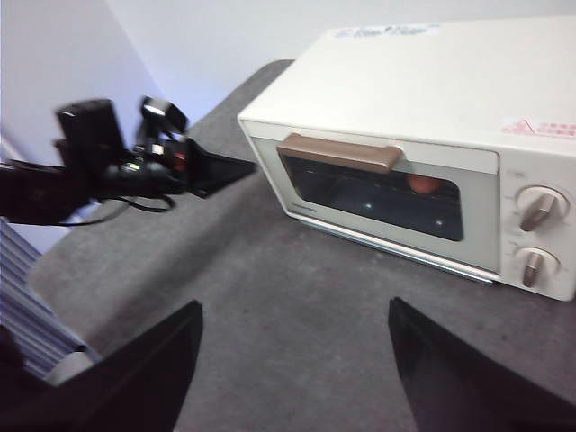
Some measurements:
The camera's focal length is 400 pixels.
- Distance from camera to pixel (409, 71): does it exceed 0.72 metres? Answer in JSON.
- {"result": false}
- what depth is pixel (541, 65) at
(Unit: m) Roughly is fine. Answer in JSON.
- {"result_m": 0.35}
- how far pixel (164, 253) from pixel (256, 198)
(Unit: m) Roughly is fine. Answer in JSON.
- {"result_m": 0.17}
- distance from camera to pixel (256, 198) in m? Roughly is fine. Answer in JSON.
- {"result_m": 0.68}
